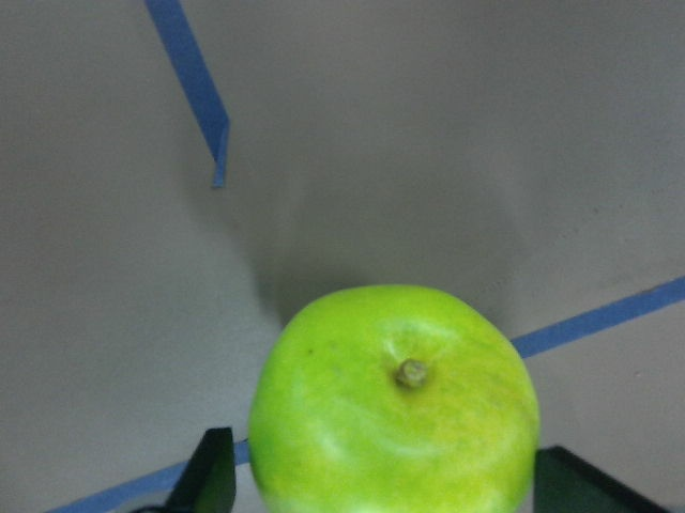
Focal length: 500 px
In my own camera frame, to point at the apple at <396, 403> I have to go up.
The apple at <396, 403> lies at roughly 0.13 metres from the camera.
